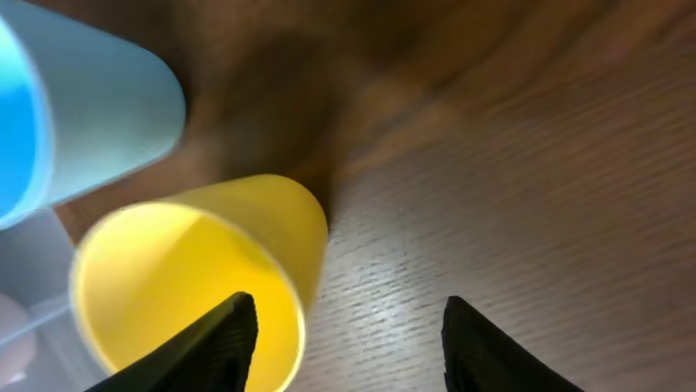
### Operator check: the yellow cup at (x=196, y=271) left or right of TCP? Reply in plain English.
To center on the yellow cup at (x=196, y=271), the arm must translate left.

### How far ahead of the fingertips is the yellow cup at (x=196, y=271), measured along the gripper's pointing direction in inches? Reply in plain English.
Along where the gripper points, the separation between its tips and the yellow cup at (x=196, y=271) is 2.0 in.

### Give the along-axis distance from the fingertip plane to the light blue cup at (x=88, y=120). Report lengths in inches. Reply in plain English.
To be level with the light blue cup at (x=88, y=120), the gripper must still advance 1.5 in.

### How far left or right should I steer the arm to line up with the light blue cup at (x=88, y=120) in inches? Reply in plain English.
The left-right offset of the light blue cup at (x=88, y=120) with respect to the end effector is 3.2 in left.

### In the wrist image, what vertical offset does the light blue cup at (x=88, y=120) have from the end effector's pointing axis in inches? Reply in plain English.
Looking through the wrist camera, the vertical separation between the gripper's forward line and the light blue cup at (x=88, y=120) is 1.8 in up.

